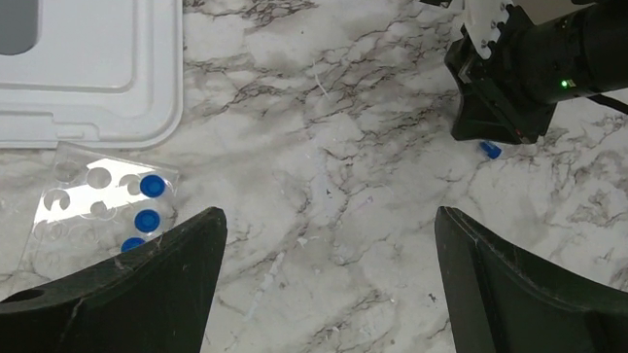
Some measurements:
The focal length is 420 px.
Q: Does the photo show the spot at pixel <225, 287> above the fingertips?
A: nope
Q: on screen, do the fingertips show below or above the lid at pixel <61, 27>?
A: below
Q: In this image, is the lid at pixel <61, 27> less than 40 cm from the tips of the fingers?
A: yep
